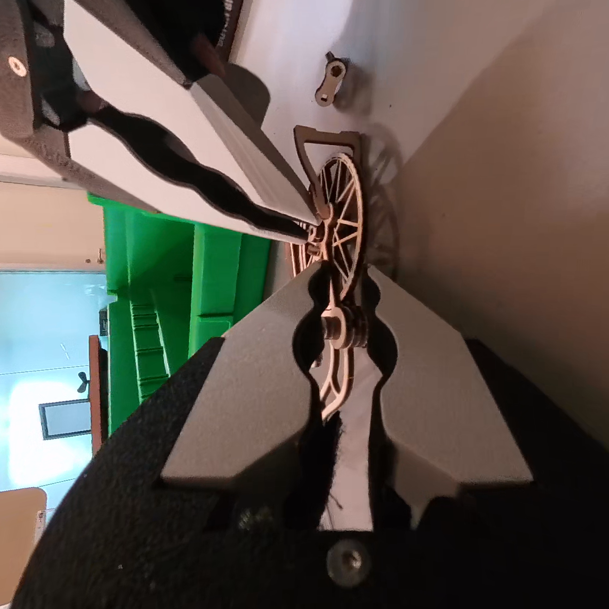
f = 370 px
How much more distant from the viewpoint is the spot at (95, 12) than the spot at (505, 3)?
0.025 metres

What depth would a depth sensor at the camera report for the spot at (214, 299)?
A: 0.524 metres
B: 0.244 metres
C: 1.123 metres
B

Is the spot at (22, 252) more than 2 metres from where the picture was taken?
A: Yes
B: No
A

